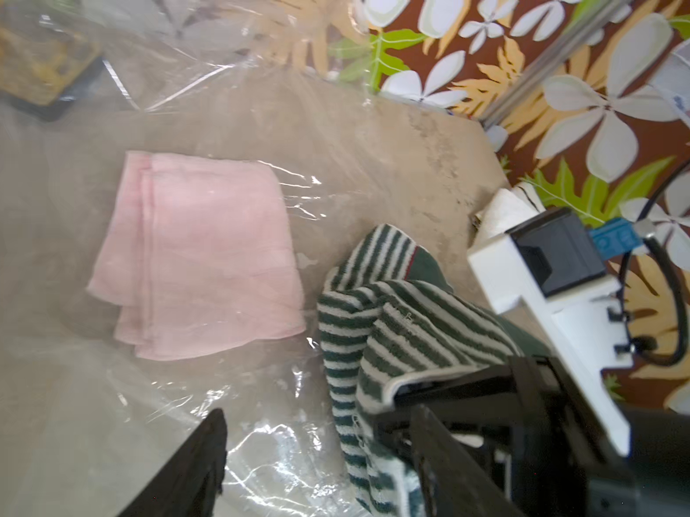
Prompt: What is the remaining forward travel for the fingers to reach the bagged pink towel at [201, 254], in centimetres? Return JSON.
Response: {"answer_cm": 20.7}

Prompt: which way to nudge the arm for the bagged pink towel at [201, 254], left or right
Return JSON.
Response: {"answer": "left"}

